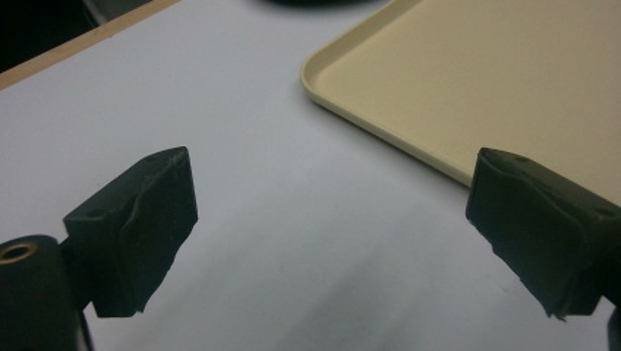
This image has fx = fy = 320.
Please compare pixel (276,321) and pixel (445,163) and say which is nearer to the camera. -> Pixel (276,321)
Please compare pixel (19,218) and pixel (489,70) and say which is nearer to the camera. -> Pixel (19,218)
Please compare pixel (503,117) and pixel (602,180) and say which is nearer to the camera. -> Pixel (602,180)
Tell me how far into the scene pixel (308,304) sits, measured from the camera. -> Approximately 5.2 in
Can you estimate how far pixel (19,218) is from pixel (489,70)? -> Approximately 12.3 in
